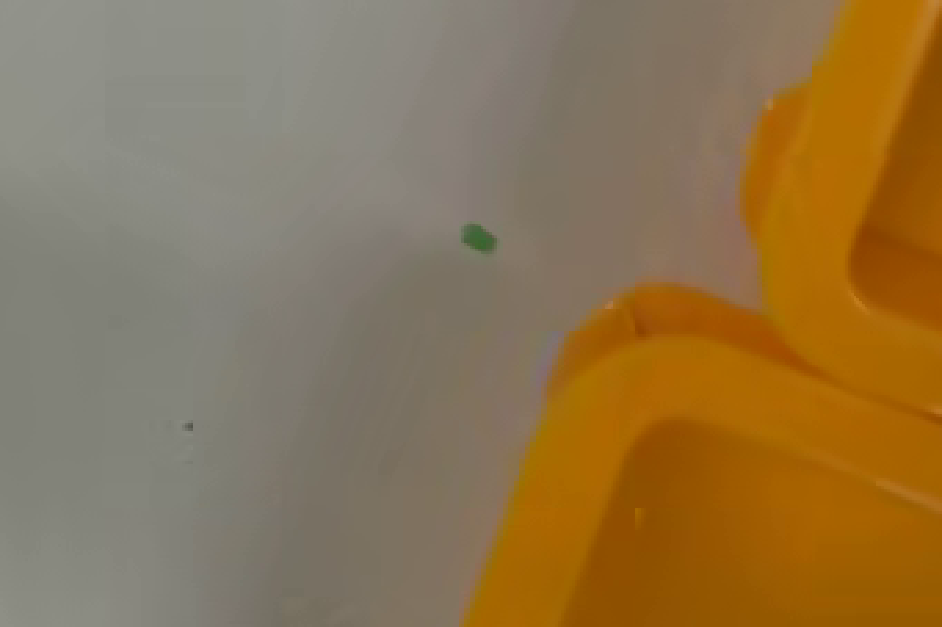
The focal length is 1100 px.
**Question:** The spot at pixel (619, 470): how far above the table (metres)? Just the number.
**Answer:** 0.067

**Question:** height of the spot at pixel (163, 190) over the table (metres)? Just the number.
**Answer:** 0.000

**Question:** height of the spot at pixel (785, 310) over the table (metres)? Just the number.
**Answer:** 0.067

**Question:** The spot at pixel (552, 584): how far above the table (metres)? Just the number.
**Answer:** 0.067

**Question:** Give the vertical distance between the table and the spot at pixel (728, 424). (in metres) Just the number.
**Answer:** 0.067

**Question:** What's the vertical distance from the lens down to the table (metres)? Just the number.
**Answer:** 0.244

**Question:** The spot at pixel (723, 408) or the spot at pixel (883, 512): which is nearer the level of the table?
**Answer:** spot at pixel (883, 512)

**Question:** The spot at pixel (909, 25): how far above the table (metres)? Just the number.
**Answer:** 0.067

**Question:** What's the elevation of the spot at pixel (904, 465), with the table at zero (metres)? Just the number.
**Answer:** 0.067

